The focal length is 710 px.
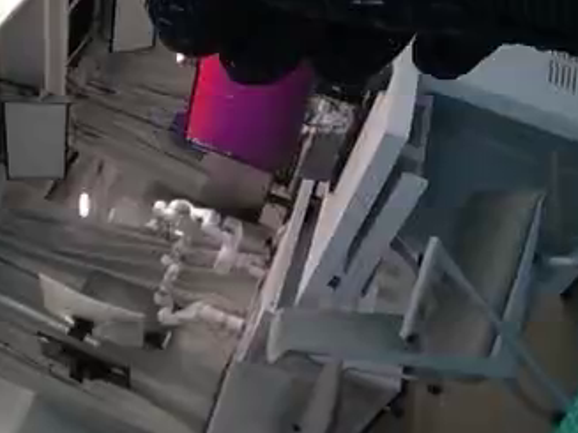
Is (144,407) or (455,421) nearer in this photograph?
(455,421)

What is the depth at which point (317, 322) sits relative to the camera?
1615 mm

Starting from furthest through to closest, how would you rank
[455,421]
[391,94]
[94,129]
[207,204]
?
1. [94,129]
2. [207,204]
3. [455,421]
4. [391,94]

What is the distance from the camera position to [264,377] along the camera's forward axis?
325.4 centimetres

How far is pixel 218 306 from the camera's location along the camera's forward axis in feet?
14.723

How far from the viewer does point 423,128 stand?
152.0cm

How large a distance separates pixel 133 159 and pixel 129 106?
503 mm

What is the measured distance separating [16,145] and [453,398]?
3.024 metres

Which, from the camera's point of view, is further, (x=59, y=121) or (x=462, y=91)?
(x=59, y=121)

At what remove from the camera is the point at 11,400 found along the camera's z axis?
4289mm

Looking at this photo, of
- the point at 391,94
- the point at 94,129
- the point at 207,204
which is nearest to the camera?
the point at 391,94

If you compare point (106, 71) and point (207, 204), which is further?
point (106, 71)

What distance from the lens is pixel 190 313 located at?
4.361 m

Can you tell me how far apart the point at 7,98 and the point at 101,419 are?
6.457 feet

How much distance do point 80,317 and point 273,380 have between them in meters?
0.975

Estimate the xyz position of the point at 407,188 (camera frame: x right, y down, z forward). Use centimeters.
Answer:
(24.3, -6.1, 147.7)

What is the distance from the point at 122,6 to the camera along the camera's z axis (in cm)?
550.5

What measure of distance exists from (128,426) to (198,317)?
0.735 m

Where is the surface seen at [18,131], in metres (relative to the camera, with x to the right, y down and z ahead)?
(-1.655, -0.519, 4.251)

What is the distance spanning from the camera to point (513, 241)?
1383 millimetres

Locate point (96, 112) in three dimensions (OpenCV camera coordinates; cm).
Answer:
(-152.6, -82.7, 551.9)

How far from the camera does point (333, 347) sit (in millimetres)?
1488

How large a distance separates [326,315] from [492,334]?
1.352ft
